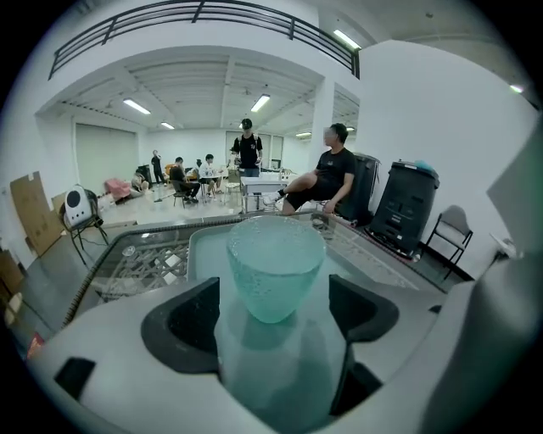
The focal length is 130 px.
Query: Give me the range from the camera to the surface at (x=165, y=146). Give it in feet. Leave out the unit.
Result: 13.4
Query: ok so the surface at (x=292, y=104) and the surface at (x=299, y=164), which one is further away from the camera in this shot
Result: surface at (x=299, y=164)
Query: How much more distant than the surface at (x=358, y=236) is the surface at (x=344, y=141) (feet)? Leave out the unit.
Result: 2.7
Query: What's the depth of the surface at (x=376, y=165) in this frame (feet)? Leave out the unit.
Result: 4.9
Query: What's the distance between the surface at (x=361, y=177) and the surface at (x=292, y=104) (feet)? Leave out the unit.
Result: 10.1
